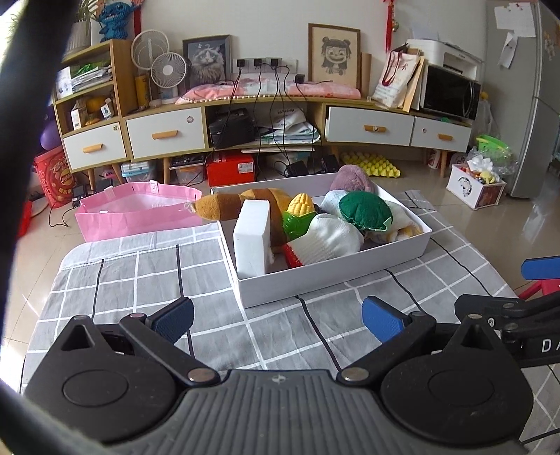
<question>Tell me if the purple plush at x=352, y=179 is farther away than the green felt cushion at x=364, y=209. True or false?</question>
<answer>true</answer>
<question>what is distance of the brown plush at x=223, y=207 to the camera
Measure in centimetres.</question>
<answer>30.7</answer>
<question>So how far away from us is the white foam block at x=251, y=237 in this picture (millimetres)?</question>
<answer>229</answer>
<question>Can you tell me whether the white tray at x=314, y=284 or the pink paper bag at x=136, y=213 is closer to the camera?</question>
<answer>white tray</answer>
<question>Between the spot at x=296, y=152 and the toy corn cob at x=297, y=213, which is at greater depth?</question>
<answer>spot at x=296, y=152</answer>
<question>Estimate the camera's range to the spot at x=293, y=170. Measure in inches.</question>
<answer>35.6</answer>
